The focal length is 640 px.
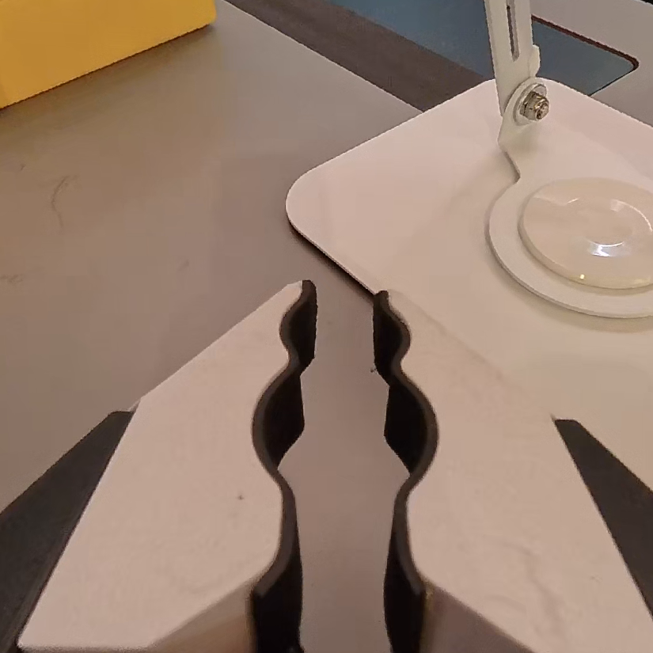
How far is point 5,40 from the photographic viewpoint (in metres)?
0.33

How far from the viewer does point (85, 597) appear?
68mm

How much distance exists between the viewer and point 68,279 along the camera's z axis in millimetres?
260

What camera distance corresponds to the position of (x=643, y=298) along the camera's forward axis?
8.89 inches

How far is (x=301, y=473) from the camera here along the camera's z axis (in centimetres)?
19.7

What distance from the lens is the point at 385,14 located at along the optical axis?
0.40 meters
